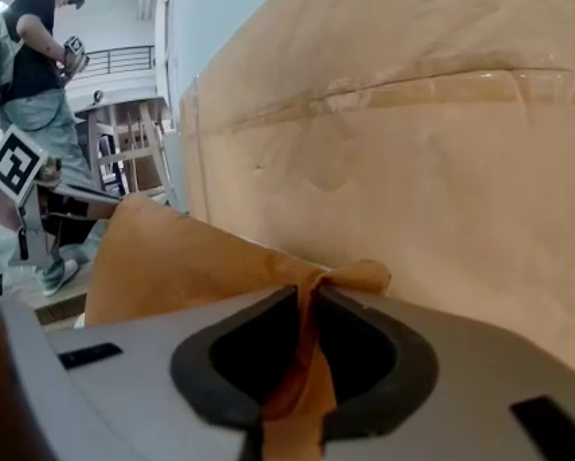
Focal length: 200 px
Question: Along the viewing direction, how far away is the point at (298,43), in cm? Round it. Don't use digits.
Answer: twenty-one centimetres

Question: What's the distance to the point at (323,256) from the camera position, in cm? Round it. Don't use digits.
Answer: thirty-five centimetres

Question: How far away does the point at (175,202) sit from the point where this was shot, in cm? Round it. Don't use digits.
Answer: one hundred twenty-two centimetres

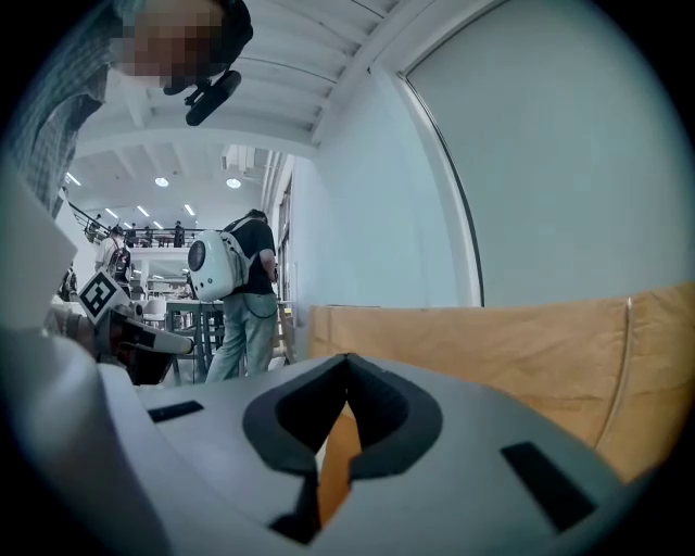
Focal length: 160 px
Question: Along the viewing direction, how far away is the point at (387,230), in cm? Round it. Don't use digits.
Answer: seventy-one centimetres

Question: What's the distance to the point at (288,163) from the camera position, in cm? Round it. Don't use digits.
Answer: three hundred seventy-four centimetres

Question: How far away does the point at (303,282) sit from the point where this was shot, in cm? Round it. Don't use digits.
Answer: one hundred eighty-three centimetres

